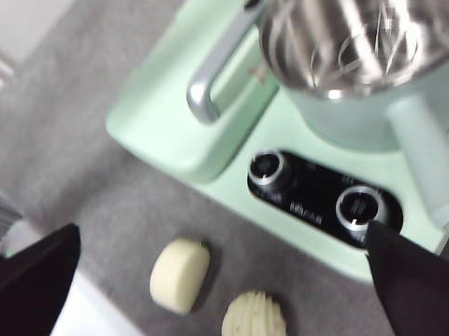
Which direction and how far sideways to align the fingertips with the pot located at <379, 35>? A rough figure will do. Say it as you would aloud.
Twelve centimetres right.
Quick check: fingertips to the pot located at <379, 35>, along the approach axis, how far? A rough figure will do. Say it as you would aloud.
Twenty-two centimetres.
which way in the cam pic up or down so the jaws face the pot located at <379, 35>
Up.
